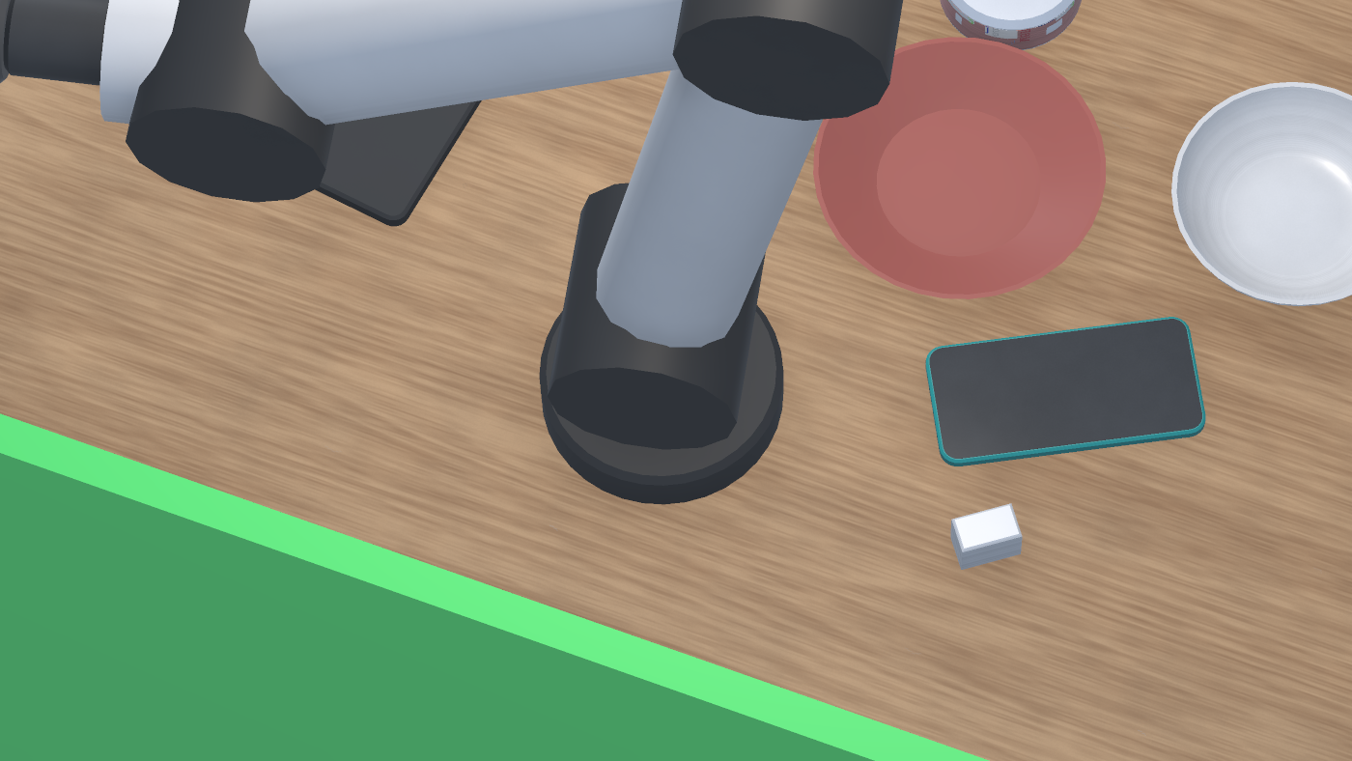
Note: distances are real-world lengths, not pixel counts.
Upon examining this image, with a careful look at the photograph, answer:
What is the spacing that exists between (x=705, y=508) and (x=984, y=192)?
254mm

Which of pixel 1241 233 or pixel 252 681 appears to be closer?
pixel 252 681

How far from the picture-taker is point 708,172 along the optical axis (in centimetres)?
295.0

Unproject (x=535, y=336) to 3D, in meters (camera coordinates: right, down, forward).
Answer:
(-0.081, -0.025, 3.327)

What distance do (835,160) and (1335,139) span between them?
11.38 inches

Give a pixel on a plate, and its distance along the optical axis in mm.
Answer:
[963, 171], 3361 mm

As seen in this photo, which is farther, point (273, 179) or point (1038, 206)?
point (1038, 206)

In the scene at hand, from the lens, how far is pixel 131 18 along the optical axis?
298.8 cm

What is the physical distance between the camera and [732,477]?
10.747ft

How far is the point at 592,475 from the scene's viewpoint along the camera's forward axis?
3272mm

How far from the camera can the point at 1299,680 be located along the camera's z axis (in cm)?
323.1

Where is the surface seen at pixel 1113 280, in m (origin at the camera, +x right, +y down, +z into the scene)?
(0.252, -0.057, 3.334)

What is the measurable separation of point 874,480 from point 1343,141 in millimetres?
342

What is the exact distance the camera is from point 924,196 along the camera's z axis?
335.4cm

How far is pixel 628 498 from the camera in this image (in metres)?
3.278

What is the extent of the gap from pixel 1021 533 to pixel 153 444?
49.7 cm

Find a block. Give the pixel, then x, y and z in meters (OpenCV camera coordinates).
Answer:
(986, 536), at (0.173, 0.087, 3.239)

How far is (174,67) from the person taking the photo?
117.07 inches

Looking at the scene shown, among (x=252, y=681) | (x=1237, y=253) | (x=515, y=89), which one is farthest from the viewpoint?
(x=1237, y=253)
